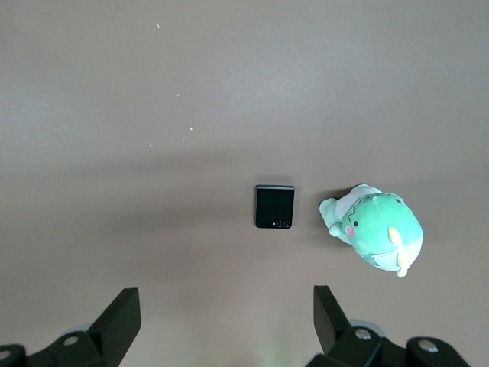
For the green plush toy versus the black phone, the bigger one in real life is the green plush toy.
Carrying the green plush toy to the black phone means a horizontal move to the left in the frame.
